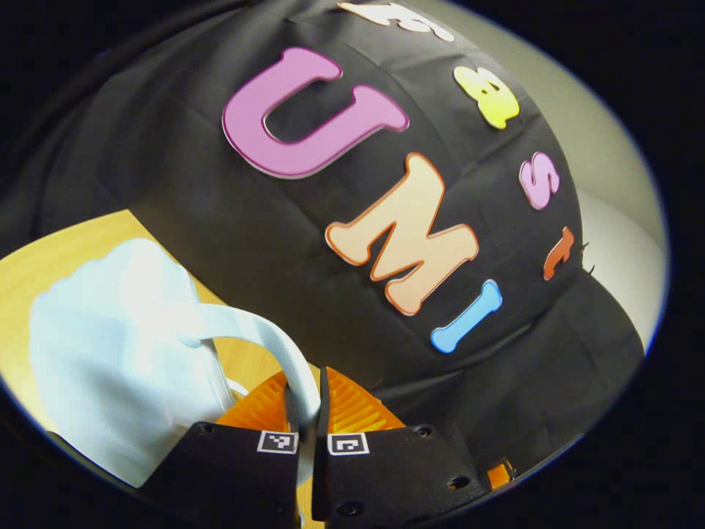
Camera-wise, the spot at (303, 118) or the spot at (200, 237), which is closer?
the spot at (303, 118)
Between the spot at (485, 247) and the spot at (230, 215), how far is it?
59.2cm
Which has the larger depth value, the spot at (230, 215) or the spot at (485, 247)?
the spot at (485, 247)
